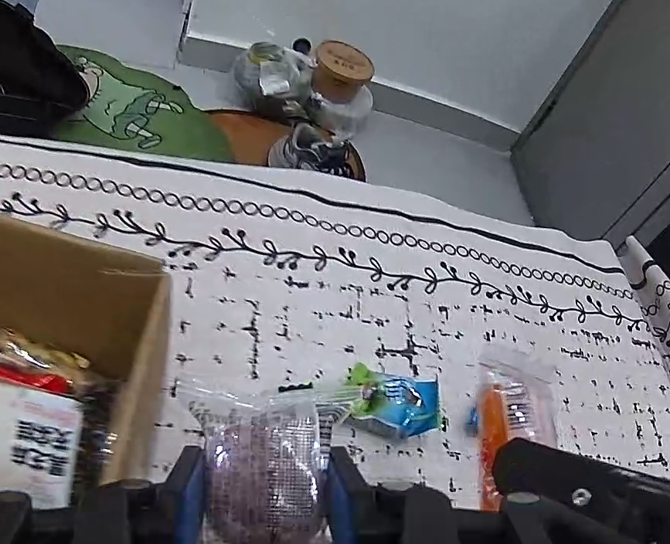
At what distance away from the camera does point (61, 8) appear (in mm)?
1272

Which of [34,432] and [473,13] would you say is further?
[473,13]

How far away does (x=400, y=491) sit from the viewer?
10.0 cm

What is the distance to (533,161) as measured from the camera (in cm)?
147.6

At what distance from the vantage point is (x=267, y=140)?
1.18m

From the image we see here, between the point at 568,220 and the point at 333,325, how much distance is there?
1125 millimetres

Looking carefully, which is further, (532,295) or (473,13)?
(473,13)

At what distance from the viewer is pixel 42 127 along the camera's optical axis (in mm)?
925

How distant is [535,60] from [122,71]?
1.01 metres

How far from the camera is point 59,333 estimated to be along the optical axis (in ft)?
0.83

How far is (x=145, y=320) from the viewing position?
24.5 centimetres

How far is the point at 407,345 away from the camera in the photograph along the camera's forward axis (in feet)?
1.20

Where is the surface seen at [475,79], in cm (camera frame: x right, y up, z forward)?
(37.2, 50.1, 141.0)

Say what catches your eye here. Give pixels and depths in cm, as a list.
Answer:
- round purple snack (263,473): 12.9 cm

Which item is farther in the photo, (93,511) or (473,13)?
(473,13)

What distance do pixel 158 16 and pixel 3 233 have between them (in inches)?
54.33

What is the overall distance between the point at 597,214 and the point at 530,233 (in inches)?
32.89

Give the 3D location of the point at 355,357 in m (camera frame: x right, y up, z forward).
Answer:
(0.013, -0.052, 0.349)
